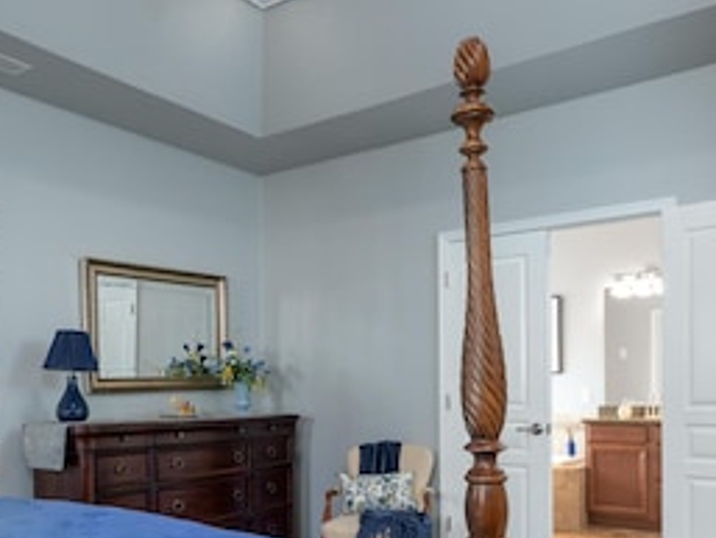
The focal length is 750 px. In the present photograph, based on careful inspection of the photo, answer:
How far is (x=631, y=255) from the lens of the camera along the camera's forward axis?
282 inches

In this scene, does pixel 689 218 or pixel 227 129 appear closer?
pixel 689 218

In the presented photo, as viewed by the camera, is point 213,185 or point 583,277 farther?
point 583,277

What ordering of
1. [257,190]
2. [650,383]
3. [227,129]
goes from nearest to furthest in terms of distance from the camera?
[227,129] < [257,190] < [650,383]

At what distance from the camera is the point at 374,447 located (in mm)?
4537

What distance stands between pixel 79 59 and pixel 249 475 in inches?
96.0

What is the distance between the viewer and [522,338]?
435cm

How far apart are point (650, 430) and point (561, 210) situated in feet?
8.69

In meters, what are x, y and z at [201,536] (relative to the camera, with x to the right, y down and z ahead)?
(-0.36, 0.62, 1.66)

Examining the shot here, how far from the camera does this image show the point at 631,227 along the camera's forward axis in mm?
7187

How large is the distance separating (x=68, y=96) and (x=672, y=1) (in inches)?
118

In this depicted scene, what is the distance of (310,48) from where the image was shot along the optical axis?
462 centimetres

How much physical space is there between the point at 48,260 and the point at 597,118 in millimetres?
3066

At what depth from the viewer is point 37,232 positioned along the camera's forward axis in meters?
4.12

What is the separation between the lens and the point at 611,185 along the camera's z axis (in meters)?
4.15

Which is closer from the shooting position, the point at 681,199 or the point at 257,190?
the point at 681,199

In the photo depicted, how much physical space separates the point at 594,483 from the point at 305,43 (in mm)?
4195

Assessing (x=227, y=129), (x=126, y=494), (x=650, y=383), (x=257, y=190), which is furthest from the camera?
(x=650, y=383)

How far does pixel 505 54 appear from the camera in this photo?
3.88 m

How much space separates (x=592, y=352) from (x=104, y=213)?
4738 millimetres

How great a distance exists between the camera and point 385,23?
14.1 ft

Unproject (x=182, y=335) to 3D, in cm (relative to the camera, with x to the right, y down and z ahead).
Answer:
(-112, 45, 479)

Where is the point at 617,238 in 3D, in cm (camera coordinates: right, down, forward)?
(244, -24, 723)
